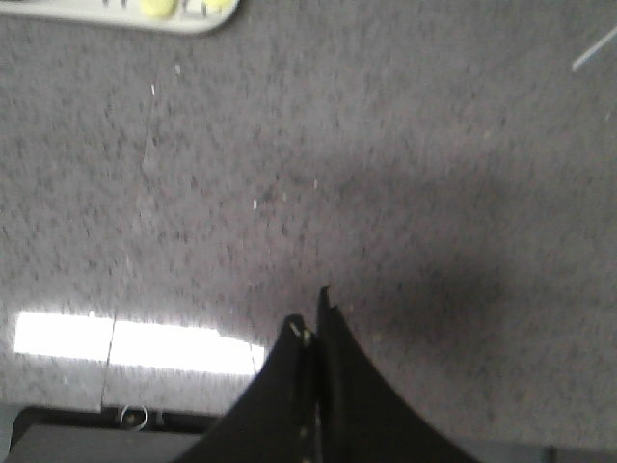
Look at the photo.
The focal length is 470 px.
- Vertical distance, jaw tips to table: 18 cm.
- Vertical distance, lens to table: 30 cm.
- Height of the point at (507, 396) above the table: 0 cm.
